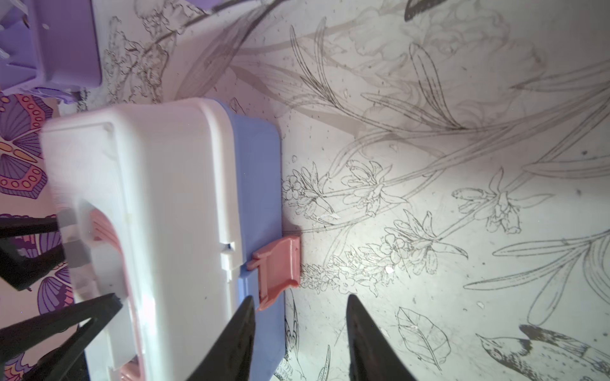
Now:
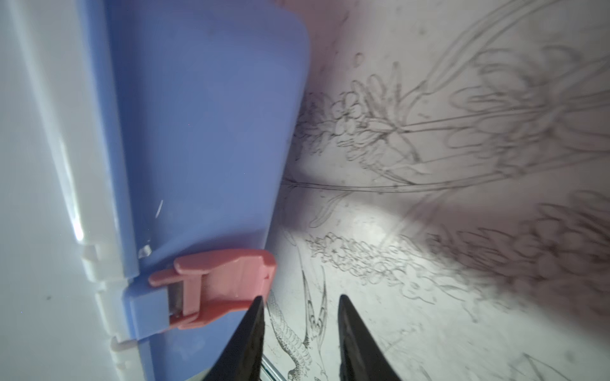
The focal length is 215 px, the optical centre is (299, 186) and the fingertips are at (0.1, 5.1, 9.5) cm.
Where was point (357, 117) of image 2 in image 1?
[298, 189]
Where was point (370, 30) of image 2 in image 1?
[298, 145]
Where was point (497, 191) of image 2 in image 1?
[369, 224]
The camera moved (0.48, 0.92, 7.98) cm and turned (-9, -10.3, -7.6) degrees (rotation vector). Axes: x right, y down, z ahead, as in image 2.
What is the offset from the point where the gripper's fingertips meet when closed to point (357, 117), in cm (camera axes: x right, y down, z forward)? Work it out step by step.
In image 1: (298, 189)
Lens distortion: small, but non-square pixels can throw off triangulation
Depth ≈ 12.1 cm
Right of the camera ≈ 3.3 cm
Down from the camera ≈ -3.6 cm
Offset = (right, down, depth) - fingertips = (3.3, -3.6, 12.1) - (0.1, 5.1, 9.5) = (3.2, -8.7, 2.6) cm
Is that point where the fingertips would close? no
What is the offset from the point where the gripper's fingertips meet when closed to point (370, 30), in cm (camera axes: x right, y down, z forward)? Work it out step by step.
In image 1: (298, 145)
Lens distortion: small
Corrected for the turn = (298, 145) rotated by (9, 10.3, 7.6) degrees = (346, 110)
Disparity in y = 110 - 30 = 80 px
Pixels from centre = 110 - 186 = -76 px
Depth = (focal length * move down - pixels from centre * move ahead) / disparity = (215 * 0.92 - (-76) * 7.98) / 80 = (197.8 - (-606.48)) / 80 = 804.28 / 80 = 10.1 cm
Right of the camera ≈ 3.4 cm
Down from the camera ≈ -6.9 cm
Offset = (right, down, depth) - fingertips = (3.4, -6.9, 10.1) - (0.1, 5.1, 9.5) = (3.3, -12.0, 0.6) cm
Is that point where the fingertips would close? no
